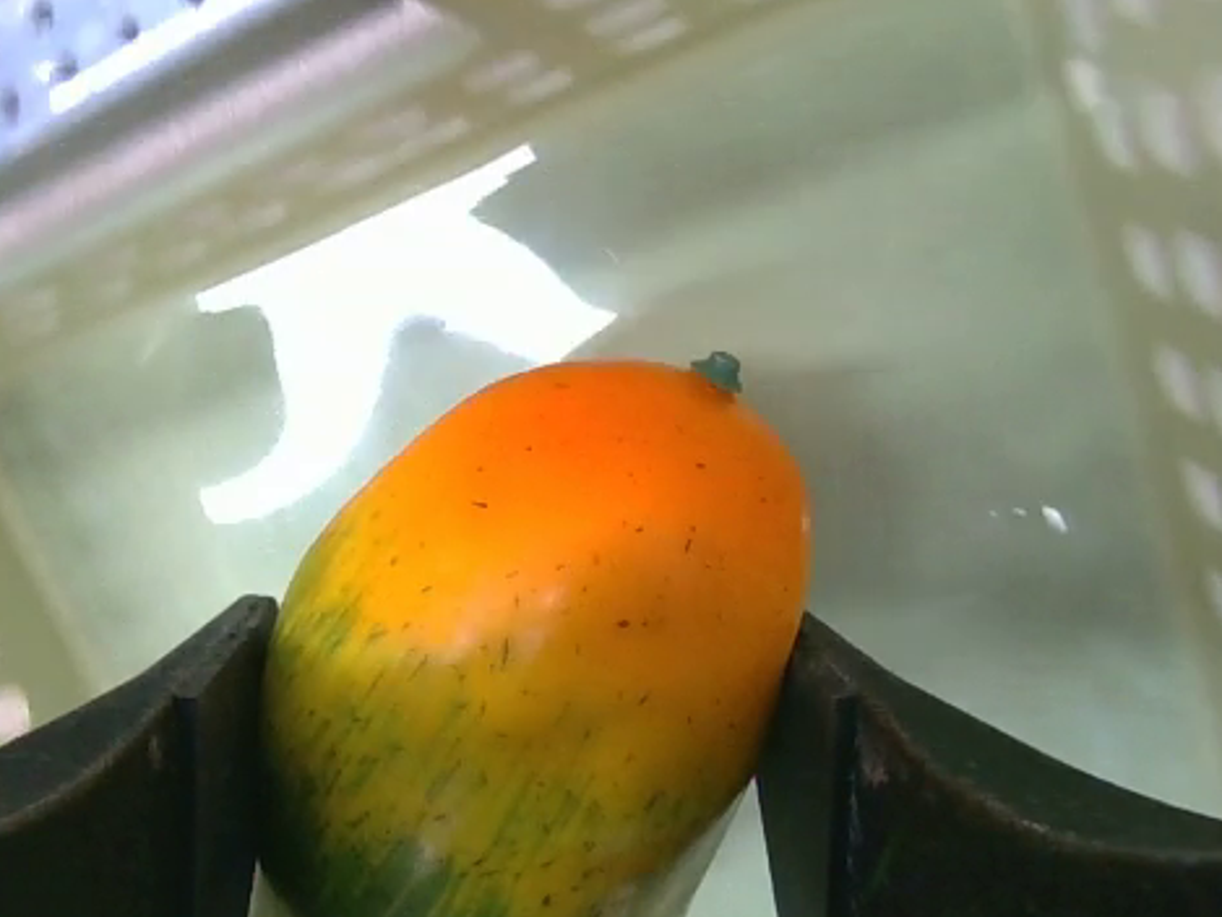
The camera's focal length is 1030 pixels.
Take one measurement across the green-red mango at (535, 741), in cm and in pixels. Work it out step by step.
Actual span ≈ 5.6 cm
Endpoints: (261, 714), (754, 763)
Span in pixels = √((754 − 261)² + (763 − 714)²) = 495 px
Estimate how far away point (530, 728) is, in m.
0.103
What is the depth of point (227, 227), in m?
0.142
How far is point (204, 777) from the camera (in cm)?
10.3
